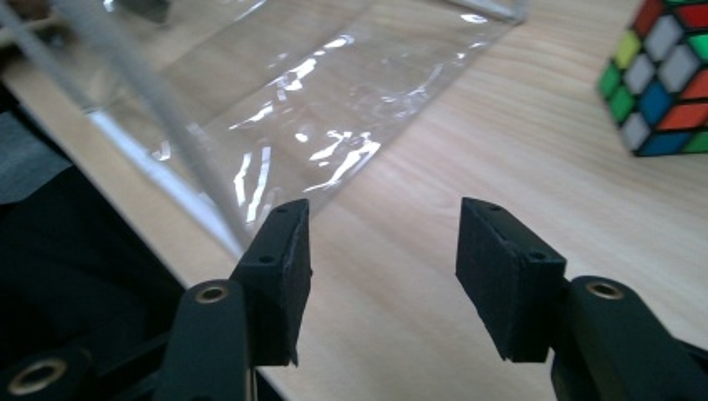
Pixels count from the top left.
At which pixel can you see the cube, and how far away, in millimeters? <663, 76>, 161 millimetres
